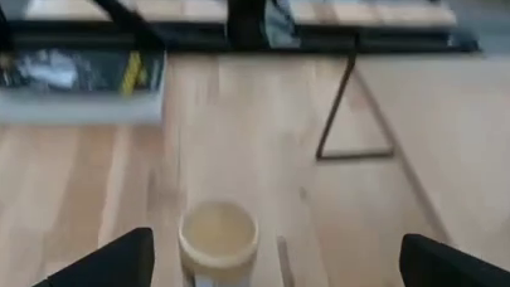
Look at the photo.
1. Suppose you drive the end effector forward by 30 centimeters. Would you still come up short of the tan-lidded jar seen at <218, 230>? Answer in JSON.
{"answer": false}
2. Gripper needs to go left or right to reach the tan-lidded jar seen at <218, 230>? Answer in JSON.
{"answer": "left"}
